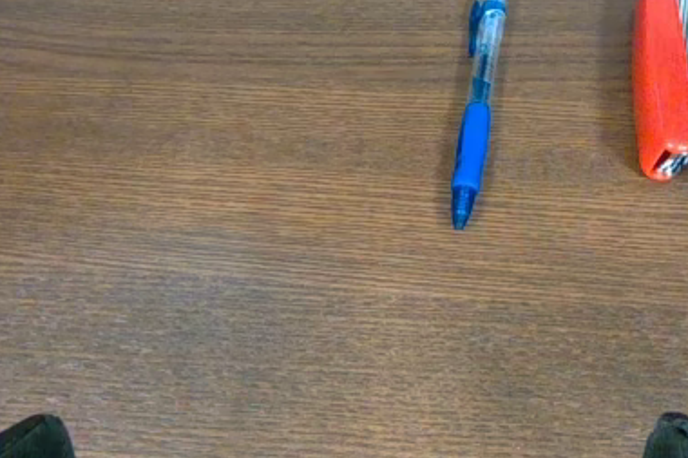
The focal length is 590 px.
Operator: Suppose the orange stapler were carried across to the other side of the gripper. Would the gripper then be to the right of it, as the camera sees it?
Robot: yes
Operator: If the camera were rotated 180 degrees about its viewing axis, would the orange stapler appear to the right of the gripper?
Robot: no
